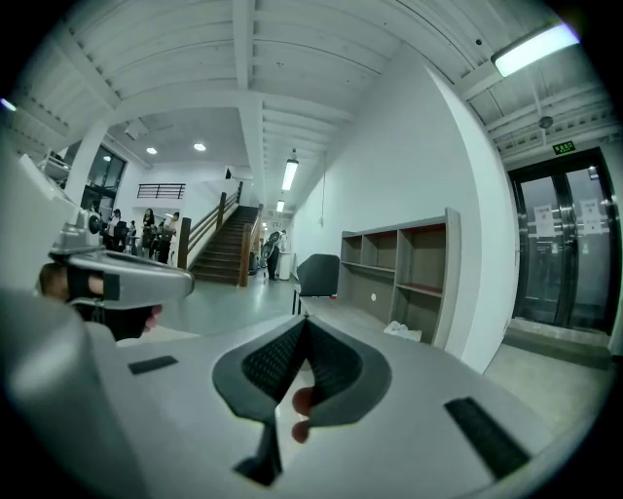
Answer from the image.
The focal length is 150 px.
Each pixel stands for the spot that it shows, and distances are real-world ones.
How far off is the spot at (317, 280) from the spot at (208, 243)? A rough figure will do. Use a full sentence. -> The direct distance between the spot at (208, 243) and the spot at (317, 280) works out to 152 in.
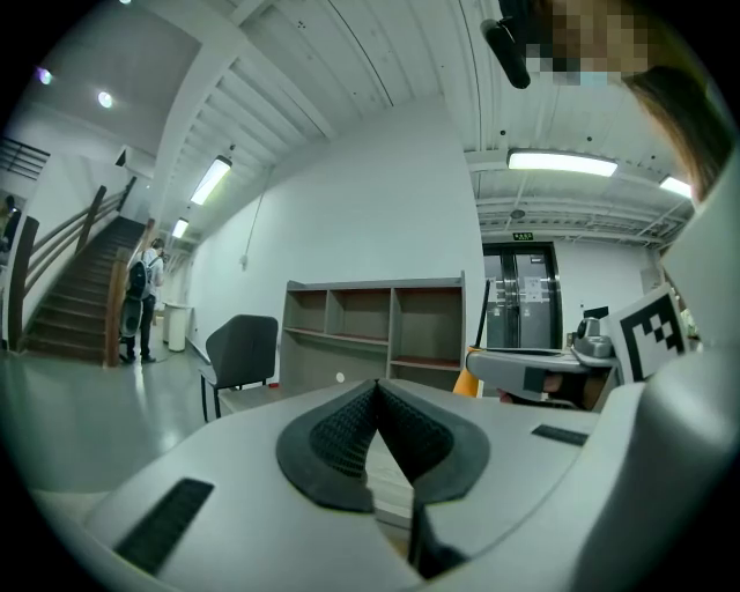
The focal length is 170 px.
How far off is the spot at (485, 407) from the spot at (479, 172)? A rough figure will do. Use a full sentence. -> The direct distance between the spot at (479, 172) and the spot at (485, 407) works out to 99 in.
